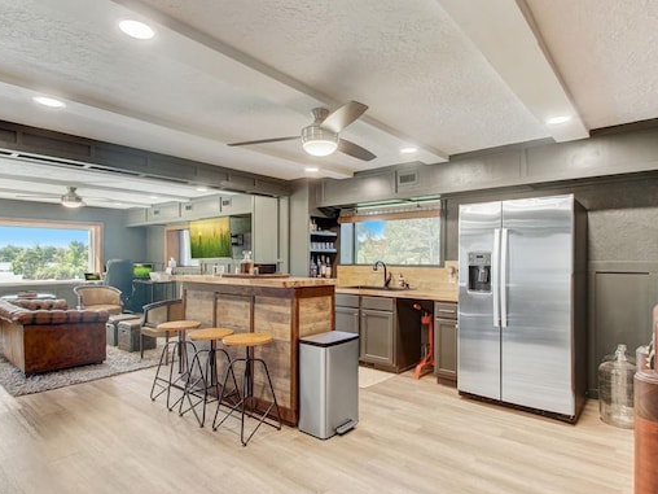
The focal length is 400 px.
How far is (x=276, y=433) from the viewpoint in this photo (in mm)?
3092

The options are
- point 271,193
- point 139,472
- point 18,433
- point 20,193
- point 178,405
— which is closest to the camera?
point 139,472

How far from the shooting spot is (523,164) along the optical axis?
4029 mm

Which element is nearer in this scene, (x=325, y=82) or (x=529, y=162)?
(x=325, y=82)

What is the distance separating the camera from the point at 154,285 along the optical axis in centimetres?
882

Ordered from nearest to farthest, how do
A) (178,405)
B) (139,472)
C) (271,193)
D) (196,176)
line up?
(139,472), (178,405), (196,176), (271,193)

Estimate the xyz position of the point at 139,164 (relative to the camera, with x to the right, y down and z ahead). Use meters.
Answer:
(-2.09, -0.91, 4.44)

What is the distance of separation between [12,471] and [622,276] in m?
5.15

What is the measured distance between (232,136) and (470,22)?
268 centimetres

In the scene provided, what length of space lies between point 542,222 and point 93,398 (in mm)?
4527

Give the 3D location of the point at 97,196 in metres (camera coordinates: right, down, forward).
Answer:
(-4.35, -0.94, 7.58)

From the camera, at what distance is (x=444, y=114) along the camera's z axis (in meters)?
3.32

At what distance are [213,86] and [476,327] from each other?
10.2 feet

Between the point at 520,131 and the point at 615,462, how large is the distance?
276 cm

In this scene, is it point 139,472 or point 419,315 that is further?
point 419,315

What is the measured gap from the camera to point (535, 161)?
3.95m

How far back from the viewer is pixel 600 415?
11.3 ft

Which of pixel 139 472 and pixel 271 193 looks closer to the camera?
pixel 139 472

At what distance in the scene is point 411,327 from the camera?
5.00 meters

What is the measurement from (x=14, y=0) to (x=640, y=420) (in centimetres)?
311

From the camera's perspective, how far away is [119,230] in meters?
9.87

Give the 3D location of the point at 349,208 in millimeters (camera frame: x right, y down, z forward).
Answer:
(307, -587, 6046)

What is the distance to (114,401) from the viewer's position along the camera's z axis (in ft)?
12.5
